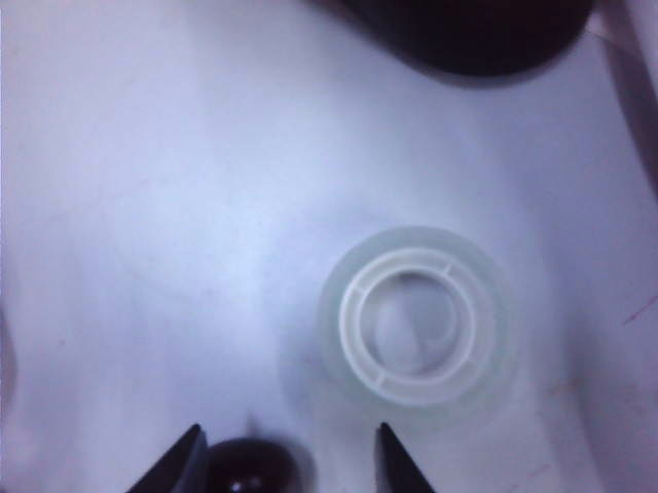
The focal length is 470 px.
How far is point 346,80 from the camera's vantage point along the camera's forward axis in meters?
0.137

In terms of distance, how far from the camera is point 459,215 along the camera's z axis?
13.0 cm

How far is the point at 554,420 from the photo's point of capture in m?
0.120

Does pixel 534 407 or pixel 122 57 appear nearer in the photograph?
pixel 534 407

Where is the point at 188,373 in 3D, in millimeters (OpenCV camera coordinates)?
(-40, 35, 127)

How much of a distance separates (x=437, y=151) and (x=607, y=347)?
0.224 feet

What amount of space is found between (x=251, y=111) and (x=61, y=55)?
0.062 m

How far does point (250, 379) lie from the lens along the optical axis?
0.126 metres

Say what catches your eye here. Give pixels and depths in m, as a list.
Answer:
- cherry [250, 470]: 0.110 m

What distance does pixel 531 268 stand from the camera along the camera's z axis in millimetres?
126

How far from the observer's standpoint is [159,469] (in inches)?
3.07

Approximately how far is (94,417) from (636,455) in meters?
0.142

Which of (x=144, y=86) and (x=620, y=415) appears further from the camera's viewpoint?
(x=144, y=86)

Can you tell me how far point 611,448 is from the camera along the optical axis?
0.118 meters

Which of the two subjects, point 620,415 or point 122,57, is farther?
point 122,57

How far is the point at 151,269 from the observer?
0.132 meters

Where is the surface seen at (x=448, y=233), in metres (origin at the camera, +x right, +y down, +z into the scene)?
(0.028, -0.003, 0.116)

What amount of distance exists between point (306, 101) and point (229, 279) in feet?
0.185
